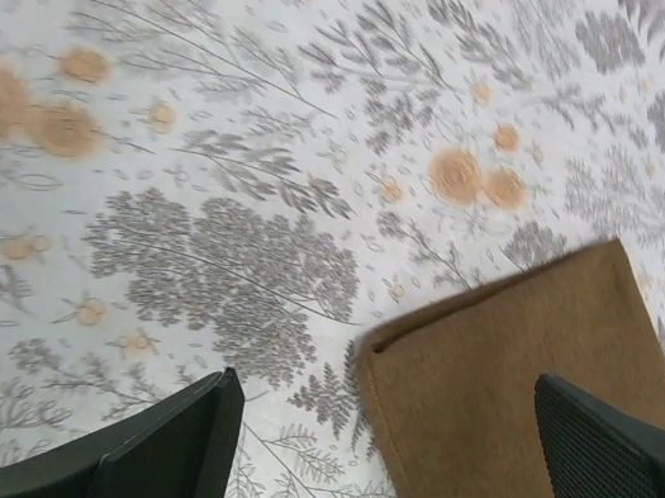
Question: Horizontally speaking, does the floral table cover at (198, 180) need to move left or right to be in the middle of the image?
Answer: right

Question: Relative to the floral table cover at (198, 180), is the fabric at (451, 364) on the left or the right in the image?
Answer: right

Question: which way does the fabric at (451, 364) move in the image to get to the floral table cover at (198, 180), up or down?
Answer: up

